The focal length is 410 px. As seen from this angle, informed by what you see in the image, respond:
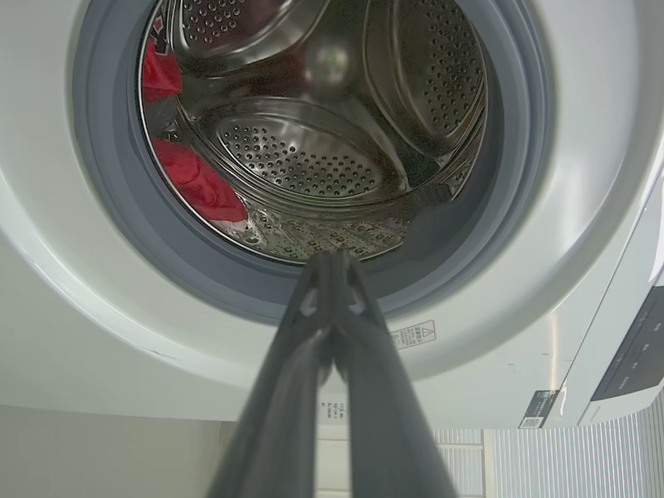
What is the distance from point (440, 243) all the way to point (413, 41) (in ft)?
1.219

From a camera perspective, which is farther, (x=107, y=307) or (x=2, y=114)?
(x=107, y=307)

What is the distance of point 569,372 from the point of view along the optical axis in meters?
0.396

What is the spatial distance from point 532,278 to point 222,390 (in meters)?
0.322

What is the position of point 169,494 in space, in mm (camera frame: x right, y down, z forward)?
(-446, 675, 1133)

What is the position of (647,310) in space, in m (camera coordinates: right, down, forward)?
(0.280, 0.054, 0.352)

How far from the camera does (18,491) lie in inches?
24.84

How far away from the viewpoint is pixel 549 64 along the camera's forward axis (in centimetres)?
25.9

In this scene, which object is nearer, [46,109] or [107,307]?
[46,109]

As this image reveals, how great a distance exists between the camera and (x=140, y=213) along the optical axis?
0.343 m

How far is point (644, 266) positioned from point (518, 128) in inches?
6.52

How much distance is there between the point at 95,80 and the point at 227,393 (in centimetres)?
31.5

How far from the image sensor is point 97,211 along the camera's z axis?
13.53 inches

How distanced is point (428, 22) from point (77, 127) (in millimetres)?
480

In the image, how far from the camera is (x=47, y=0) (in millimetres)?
256

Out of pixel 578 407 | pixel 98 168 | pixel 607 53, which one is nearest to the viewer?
pixel 607 53

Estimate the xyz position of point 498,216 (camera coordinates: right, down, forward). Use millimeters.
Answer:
(131, -26, 319)

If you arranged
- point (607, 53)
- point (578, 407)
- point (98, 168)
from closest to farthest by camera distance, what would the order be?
point (607, 53) < point (98, 168) < point (578, 407)

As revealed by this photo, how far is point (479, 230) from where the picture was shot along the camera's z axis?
1.076 ft

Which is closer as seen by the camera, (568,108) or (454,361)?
(568,108)

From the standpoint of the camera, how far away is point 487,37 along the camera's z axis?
0.828 feet

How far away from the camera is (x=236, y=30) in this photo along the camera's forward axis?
2.001 feet

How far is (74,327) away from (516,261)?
1.346ft
